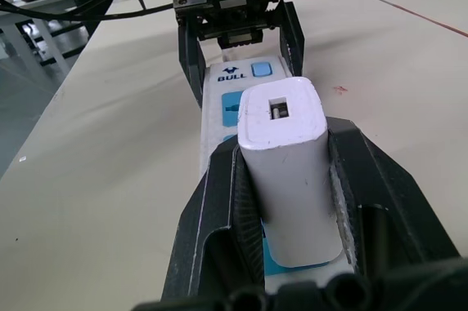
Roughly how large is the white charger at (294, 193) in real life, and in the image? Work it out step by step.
Physical size ≈ 5.7 cm
Opposite edges: (272, 81), (309, 265)
Apparent size = √((309 - 272)² + (265 - 81)²) = 188 px
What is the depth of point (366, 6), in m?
0.364
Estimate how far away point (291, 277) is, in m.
0.099
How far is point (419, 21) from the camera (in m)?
0.310
